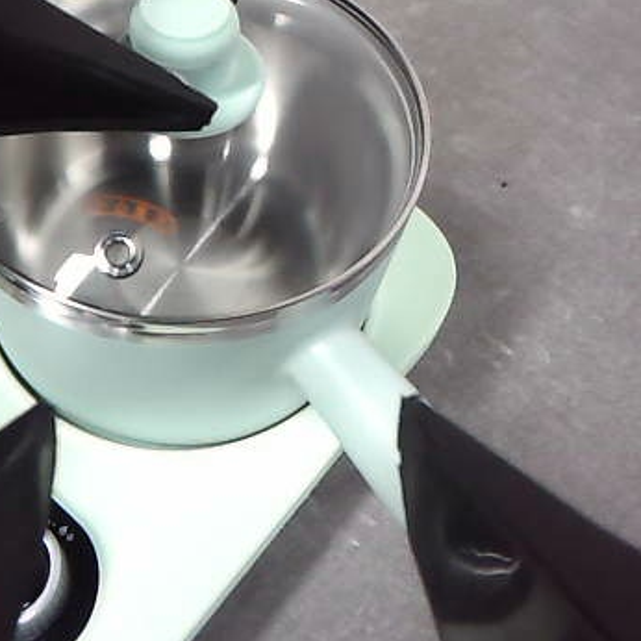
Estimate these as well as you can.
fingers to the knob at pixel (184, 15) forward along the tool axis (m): 0.131
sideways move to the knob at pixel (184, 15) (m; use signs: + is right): -0.012
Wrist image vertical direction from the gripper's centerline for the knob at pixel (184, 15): up
